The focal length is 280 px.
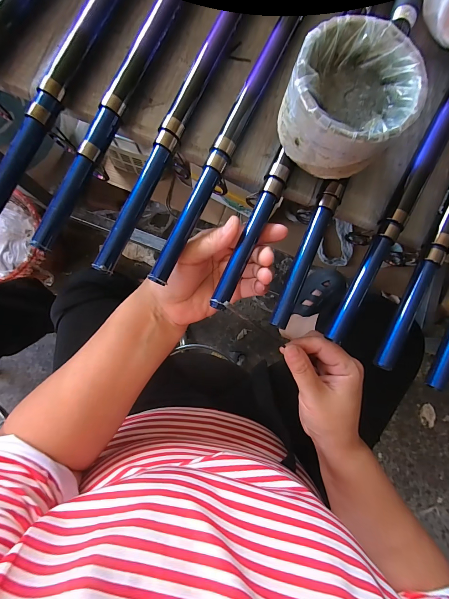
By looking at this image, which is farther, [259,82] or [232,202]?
[232,202]

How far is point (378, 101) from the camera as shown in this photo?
188 millimetres

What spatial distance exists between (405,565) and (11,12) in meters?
0.574

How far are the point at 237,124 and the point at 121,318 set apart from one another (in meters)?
0.191

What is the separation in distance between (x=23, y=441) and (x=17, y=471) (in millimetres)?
26

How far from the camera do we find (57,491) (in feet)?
0.768

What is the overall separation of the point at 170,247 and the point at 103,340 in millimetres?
116

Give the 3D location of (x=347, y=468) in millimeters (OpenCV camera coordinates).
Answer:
(113, 155, 254)

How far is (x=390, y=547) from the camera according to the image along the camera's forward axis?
0.254 m

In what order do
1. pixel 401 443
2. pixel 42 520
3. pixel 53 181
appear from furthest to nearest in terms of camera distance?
pixel 401 443 > pixel 53 181 > pixel 42 520

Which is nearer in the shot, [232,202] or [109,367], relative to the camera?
[109,367]

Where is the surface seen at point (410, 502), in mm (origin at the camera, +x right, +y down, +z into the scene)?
(675, 738, 1006)

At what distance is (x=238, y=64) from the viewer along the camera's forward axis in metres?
0.240

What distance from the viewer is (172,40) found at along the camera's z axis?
0.770 feet

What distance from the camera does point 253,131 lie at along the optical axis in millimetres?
235

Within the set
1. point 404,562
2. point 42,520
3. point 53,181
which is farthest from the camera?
point 53,181

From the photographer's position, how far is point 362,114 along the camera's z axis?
0.186 metres

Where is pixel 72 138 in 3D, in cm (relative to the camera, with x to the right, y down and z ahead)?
(-46.8, -49.8, 85.5)

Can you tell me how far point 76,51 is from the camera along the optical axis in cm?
21.6

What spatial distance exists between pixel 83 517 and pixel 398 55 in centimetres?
36.4

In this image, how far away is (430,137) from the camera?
0.230 meters

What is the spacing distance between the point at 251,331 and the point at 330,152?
85.0 cm

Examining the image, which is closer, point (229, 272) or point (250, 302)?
point (229, 272)
